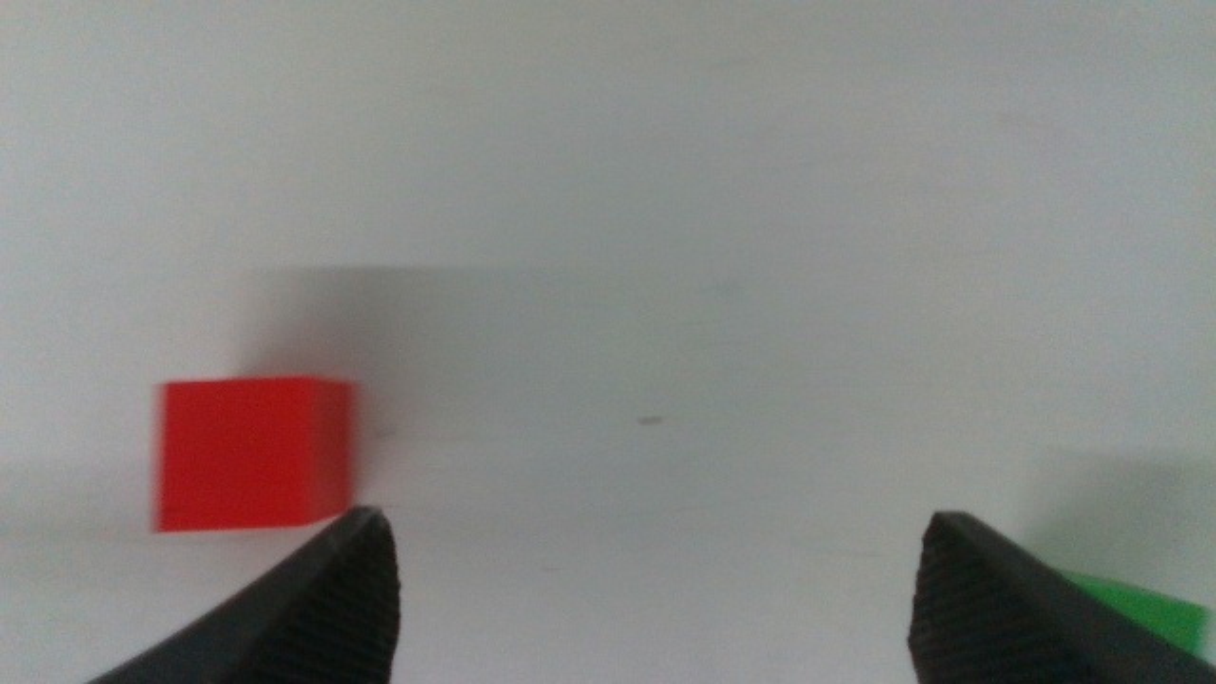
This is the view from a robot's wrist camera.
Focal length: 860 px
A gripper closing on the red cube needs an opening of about 4.7 centimeters.
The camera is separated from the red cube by 27.8 centimeters.
